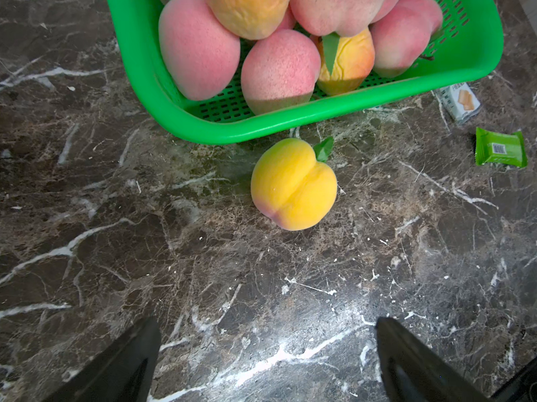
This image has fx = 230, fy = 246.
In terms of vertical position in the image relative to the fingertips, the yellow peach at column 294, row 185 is further up.
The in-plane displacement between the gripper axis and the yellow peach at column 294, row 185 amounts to 0.9 in right and 0.5 in up.
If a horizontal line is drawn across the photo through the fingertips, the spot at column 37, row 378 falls below it.
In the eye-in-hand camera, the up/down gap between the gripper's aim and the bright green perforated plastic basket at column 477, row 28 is 5.2 in up.
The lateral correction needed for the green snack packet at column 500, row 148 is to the right.
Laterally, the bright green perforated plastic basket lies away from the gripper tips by 9.0 in right.
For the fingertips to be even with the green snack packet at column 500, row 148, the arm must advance 10.3 in.
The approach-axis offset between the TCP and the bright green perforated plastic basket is 9.2 in.
